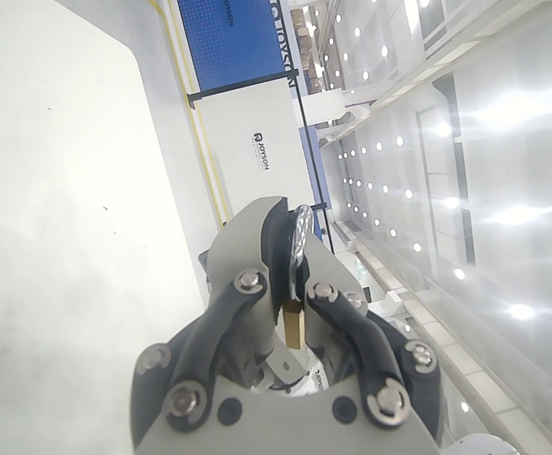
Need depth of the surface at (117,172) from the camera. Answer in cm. 44 centimeters.
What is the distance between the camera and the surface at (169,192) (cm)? 61 centimeters.
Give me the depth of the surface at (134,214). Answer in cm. 46 centimeters.
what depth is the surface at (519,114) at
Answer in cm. 366 centimeters.
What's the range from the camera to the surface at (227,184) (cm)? 313 centimeters.
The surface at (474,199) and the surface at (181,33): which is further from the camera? The surface at (474,199).
